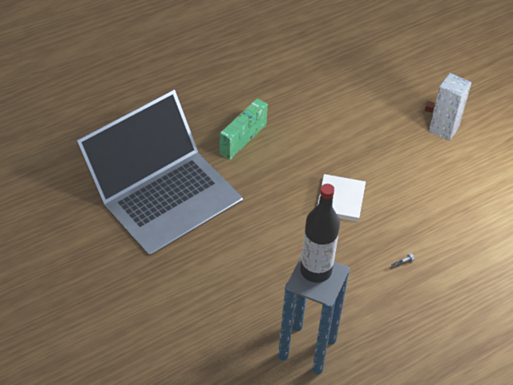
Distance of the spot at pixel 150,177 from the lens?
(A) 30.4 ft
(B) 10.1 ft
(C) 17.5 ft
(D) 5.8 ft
(B)
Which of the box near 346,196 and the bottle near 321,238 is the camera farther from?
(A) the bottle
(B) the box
(B)
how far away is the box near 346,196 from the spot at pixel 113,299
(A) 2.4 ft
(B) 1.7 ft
(A)
